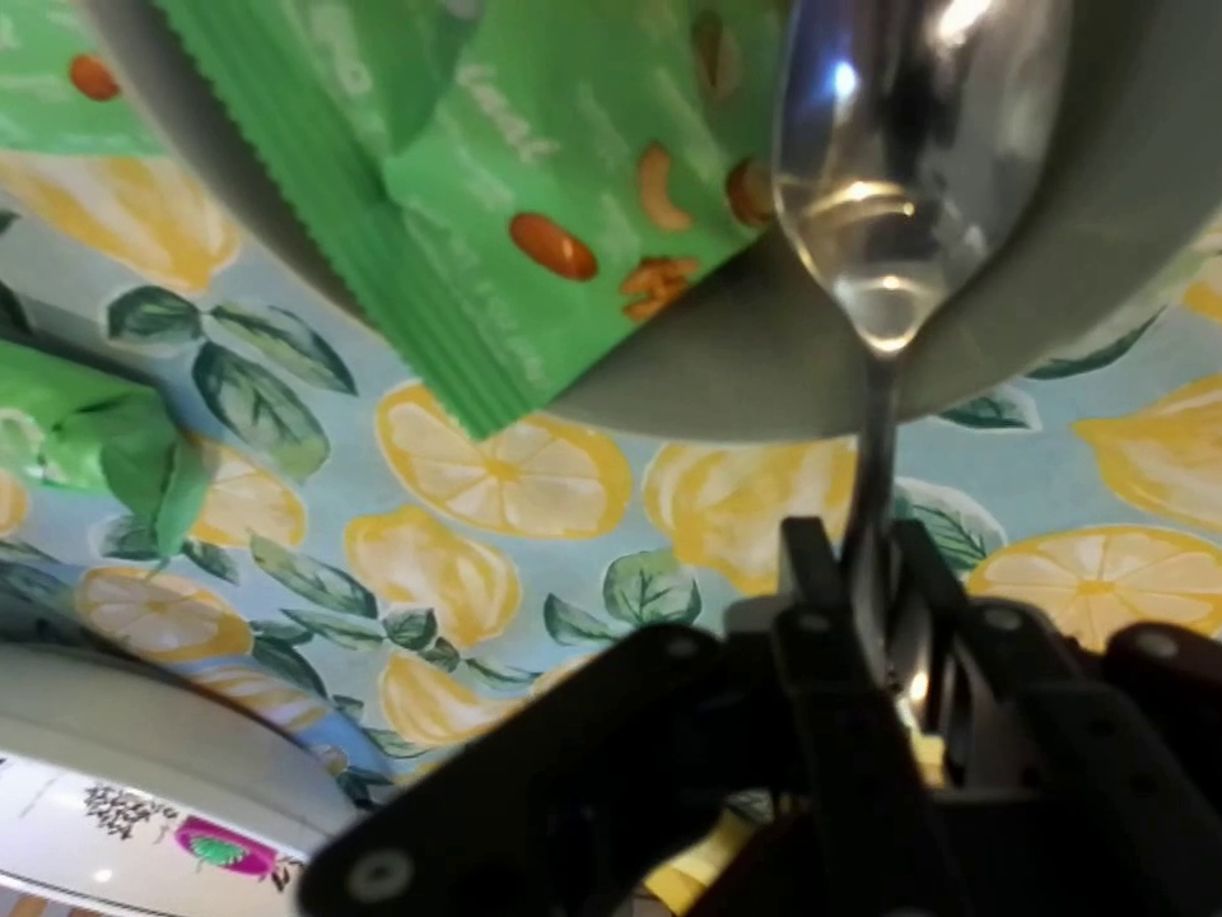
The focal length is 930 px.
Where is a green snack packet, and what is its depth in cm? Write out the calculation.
Location: (82, 434)
Opposite edges: (21, 477), (83, 366)
Apparent span = sqrt((83 - 21)^2 + (477 - 366)^2) = 127 px
Real span ≈ 3.8 cm
Depth = focal length * real span / apparent span = 930 * 3.8 / 127 = 27.8 cm
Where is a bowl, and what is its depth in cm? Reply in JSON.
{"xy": [737, 371], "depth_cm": 16.5}
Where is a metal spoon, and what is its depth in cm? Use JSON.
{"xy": [924, 78], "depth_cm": 12.4}
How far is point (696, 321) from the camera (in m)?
0.17
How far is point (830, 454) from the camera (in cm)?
25.9
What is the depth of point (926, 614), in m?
0.14
